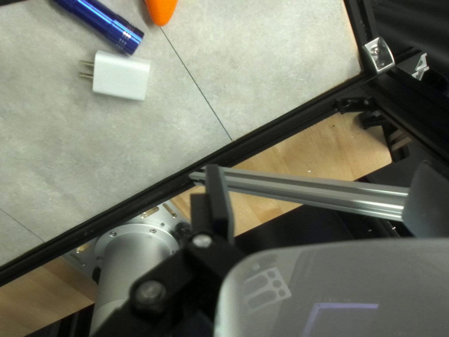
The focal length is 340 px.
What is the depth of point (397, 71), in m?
0.34
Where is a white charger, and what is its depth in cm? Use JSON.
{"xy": [119, 76], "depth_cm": 32.5}
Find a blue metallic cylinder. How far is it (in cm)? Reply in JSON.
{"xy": [125, 35], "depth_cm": 30.9}
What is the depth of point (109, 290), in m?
0.40
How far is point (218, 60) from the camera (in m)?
0.35
